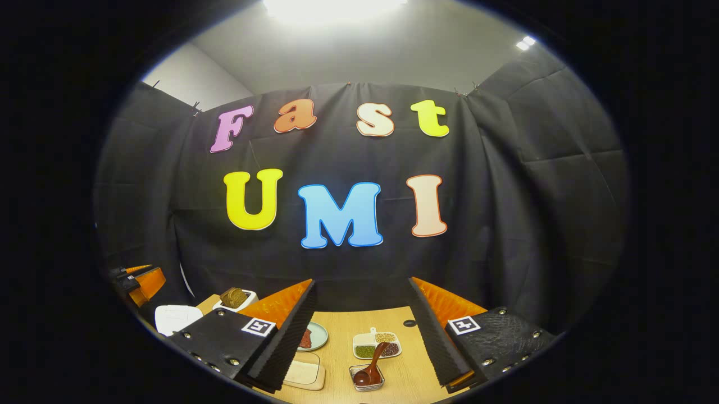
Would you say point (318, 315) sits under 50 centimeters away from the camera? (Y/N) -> N
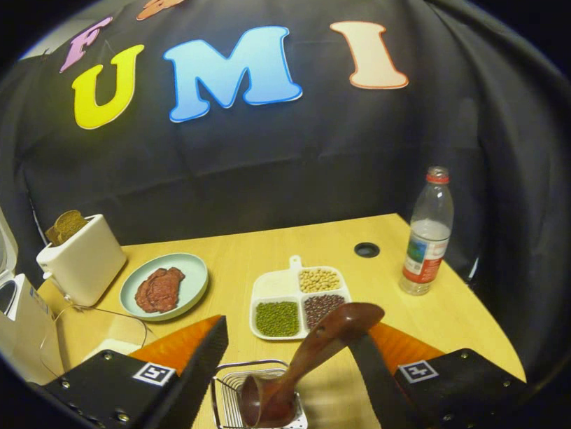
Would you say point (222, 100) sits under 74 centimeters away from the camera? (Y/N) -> Y
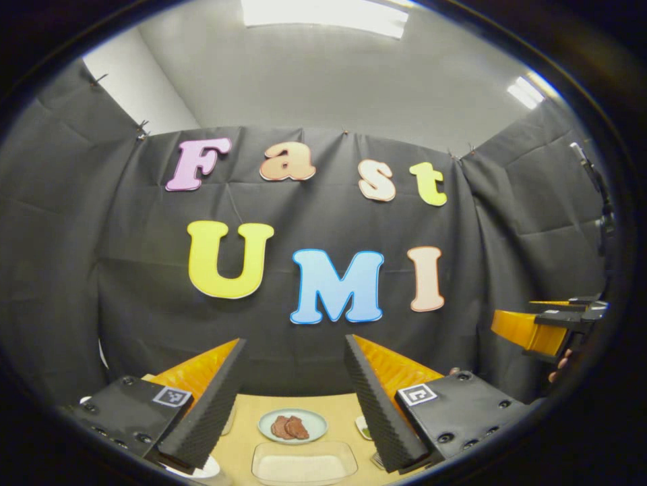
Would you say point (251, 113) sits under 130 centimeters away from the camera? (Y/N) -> N
